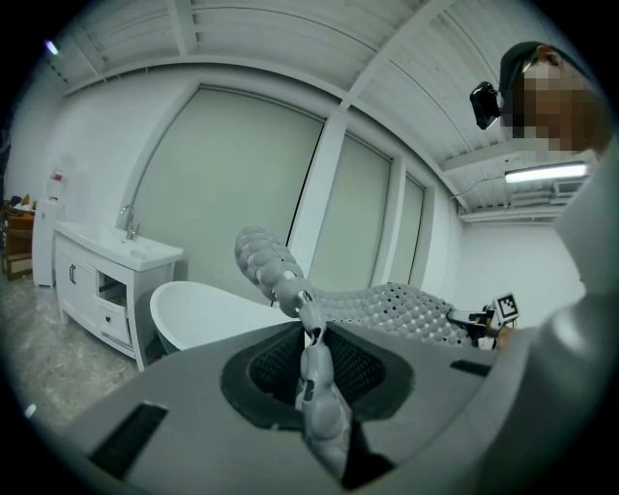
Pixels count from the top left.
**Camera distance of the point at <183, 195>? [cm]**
96.1 centimeters.

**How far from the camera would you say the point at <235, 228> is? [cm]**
113.5 centimeters.

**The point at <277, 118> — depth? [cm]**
116.7 centimeters.

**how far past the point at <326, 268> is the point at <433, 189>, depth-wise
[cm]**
36.8 centimeters.

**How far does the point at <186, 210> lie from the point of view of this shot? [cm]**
98.1 centimeters.

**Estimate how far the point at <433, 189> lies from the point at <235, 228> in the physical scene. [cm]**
263.7 centimeters.

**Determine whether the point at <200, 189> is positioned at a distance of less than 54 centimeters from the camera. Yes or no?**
No.

